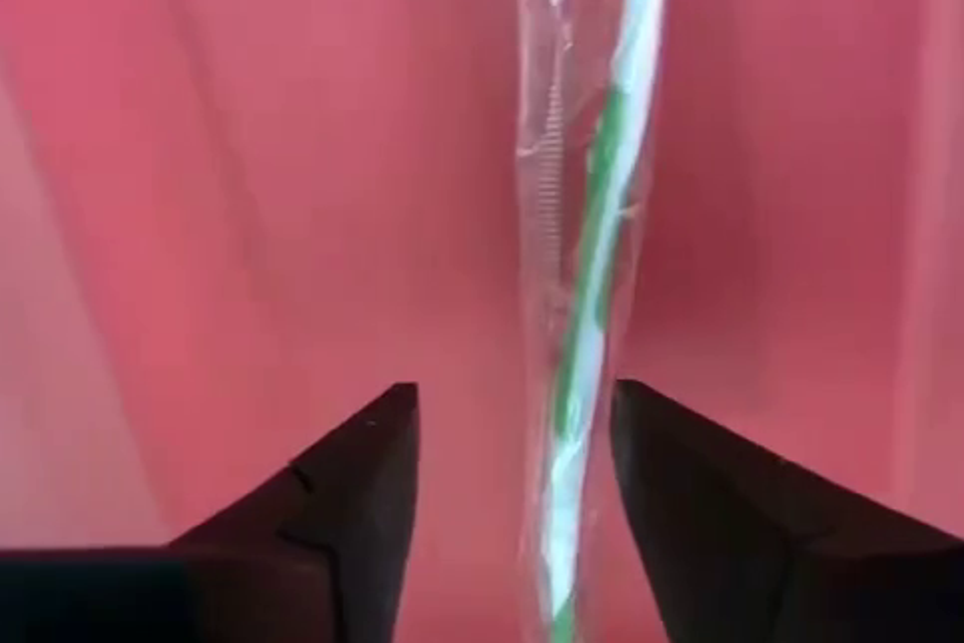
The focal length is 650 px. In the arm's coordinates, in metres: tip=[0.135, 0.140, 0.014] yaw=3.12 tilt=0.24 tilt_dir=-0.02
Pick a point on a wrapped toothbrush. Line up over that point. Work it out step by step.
Wrapped toothbrush: at (587, 330)
Spot straight below the gripper: (542, 368)
Offset right in the picture ≈ 0.008 m
Offset up in the picture ≈ 0.009 m
Picture right, in the arm's axes = (cos(yaw), sin(yaw)) = (cos(3.12), sin(3.12)) = (-1.000, 0.022)
Picture up, in the arm's axes = (-sin(yaw), cos(yaw)) = (-0.022, -1.000)
Move = offset right × picture right + offset up × picture up = 0.008 × (-1.000, 0.022) + 0.009 × (-0.022, -1.000) = (-0.008, -0.009) m
Target = tip + move = (0.135, 0.140) + (-0.008, -0.009) = (0.127, 0.131) m
Distance to move = √((-0.008)² + (-0.009)²) = 0.012 m
Lined up to begin with (within 0.02 m)? 0.012 < 0.02, so yes
